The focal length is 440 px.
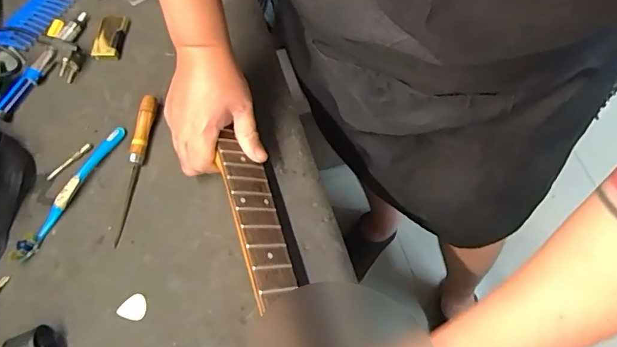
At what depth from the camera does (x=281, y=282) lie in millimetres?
431

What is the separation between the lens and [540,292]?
12.28 inches

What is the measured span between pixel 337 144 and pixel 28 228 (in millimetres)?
533

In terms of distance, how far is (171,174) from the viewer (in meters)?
0.53

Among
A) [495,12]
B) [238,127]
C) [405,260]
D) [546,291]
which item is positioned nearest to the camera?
[495,12]

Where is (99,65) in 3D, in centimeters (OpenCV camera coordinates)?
(-28.6, -14.8, 61.3)

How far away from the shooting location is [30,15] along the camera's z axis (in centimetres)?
65.2

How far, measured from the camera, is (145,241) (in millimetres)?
501

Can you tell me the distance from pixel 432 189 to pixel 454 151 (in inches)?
2.84

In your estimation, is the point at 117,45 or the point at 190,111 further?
the point at 117,45

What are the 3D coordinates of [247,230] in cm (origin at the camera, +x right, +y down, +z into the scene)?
(-6.1, 5.7, 44.1)

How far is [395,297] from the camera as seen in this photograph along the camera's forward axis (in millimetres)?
1176

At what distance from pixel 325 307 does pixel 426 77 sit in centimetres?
25.1

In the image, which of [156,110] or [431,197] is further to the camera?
[431,197]

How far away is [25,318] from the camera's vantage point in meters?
0.47

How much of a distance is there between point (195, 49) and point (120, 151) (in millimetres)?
169

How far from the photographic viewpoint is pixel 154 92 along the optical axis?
0.59 m

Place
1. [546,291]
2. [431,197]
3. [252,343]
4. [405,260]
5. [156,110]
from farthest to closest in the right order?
[405,260] > [431,197] > [156,110] > [252,343] > [546,291]

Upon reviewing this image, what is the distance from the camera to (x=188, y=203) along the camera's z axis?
20.39 inches

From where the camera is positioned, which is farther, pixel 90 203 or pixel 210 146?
pixel 90 203

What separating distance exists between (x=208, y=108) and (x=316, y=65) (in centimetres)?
18.8

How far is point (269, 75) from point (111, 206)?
253 millimetres

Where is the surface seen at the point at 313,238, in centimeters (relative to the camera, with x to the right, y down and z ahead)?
(0.6, 7.2, 48.7)
